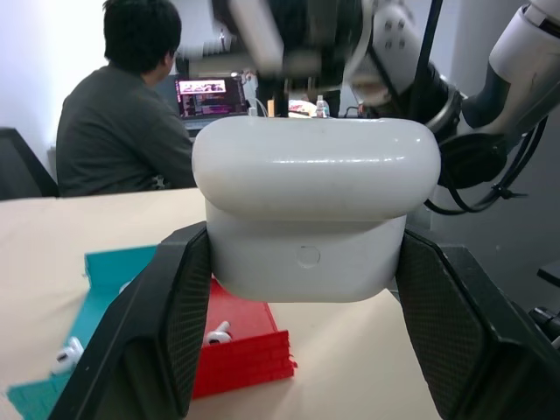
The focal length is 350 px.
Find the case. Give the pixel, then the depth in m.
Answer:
(306,211), 0.076 m

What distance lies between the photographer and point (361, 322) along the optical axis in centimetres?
27.0

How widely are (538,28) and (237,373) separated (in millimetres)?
315

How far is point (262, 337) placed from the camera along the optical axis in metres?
0.194

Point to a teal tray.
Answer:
(115,272)

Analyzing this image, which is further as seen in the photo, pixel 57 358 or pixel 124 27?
pixel 124 27

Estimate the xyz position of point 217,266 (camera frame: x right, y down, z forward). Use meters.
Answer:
(-0.017, 0.015, 0.094)

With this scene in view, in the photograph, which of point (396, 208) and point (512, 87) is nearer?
point (396, 208)

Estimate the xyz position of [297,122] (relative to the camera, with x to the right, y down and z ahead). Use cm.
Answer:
(0.4, -2.0, 8.0)

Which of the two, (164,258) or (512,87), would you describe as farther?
(512,87)

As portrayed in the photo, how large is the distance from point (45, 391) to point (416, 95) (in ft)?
1.032

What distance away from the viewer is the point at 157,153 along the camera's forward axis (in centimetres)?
88.6

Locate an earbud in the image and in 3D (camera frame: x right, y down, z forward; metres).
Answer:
(69, 353), at (-0.140, 0.095, 0.226)

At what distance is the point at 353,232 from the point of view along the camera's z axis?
8.2 centimetres

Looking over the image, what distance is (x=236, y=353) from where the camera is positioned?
0.193m

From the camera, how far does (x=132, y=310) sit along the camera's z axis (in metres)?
0.063

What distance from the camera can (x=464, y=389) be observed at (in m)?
0.062

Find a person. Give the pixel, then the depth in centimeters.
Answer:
(132, 115), 85.9 centimeters

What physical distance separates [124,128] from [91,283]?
642 mm

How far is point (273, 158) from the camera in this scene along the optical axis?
74 mm

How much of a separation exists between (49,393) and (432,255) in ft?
0.659
